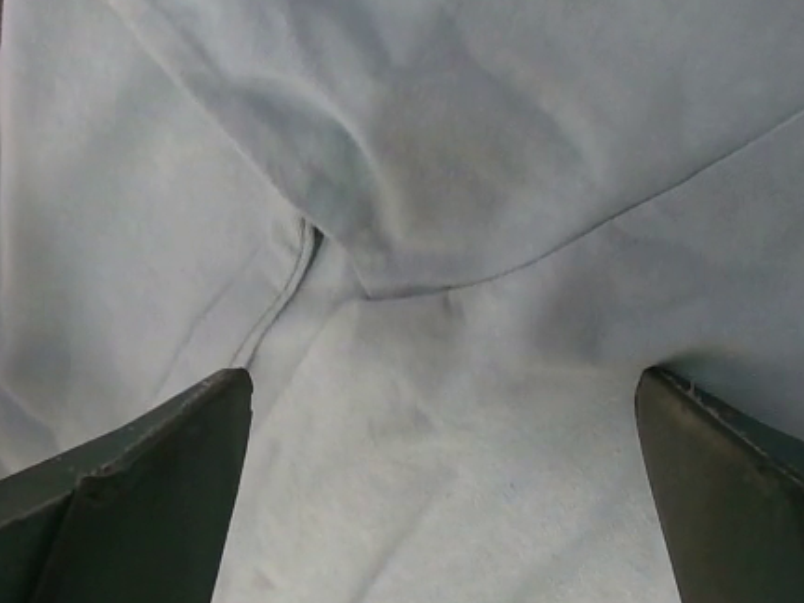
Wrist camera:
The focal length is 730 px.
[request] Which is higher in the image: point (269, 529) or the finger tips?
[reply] the finger tips
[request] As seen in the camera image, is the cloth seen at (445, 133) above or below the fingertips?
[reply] above
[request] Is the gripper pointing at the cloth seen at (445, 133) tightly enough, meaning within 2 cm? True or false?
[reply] false
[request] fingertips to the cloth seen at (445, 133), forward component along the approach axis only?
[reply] 1.6 in
